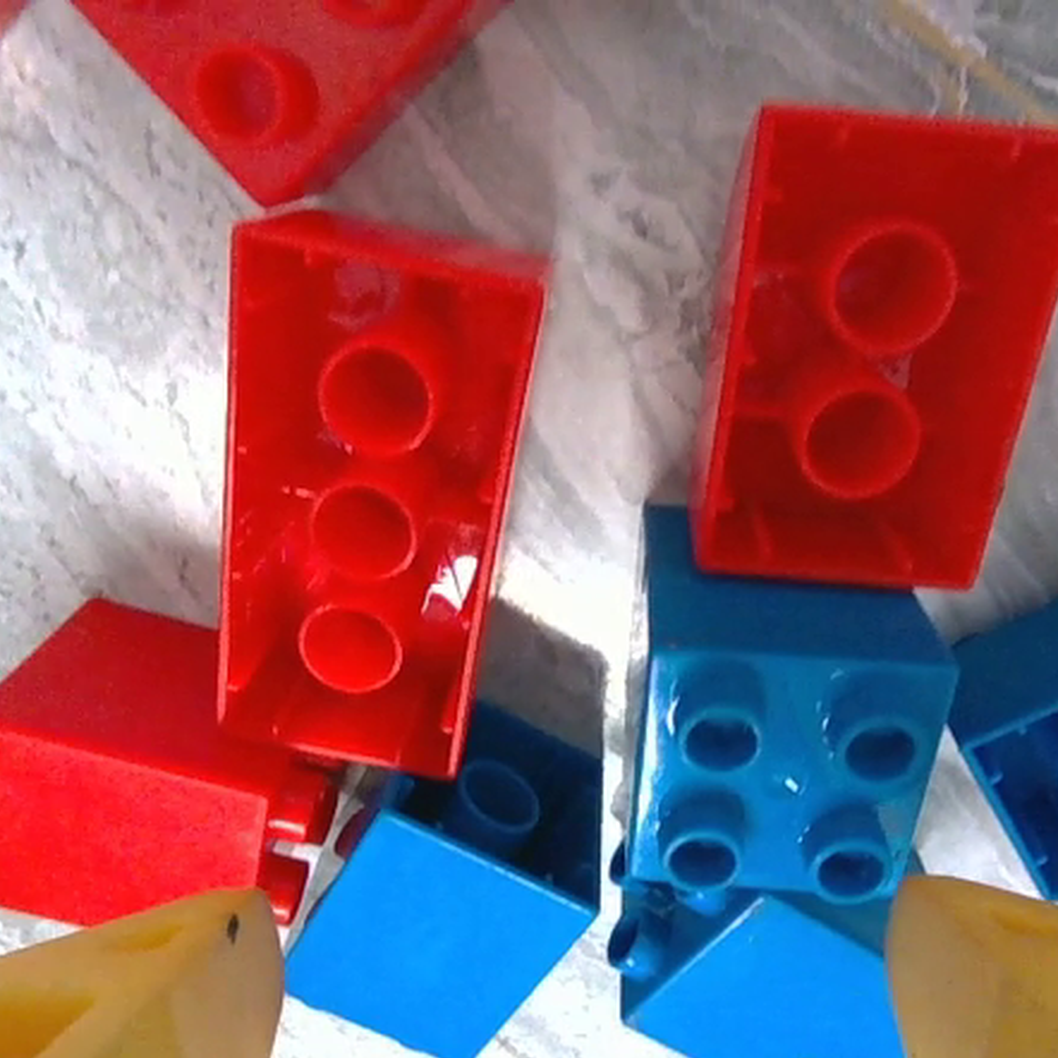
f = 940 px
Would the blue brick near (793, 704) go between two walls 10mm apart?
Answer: nope
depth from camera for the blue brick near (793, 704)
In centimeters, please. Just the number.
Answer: 9.7
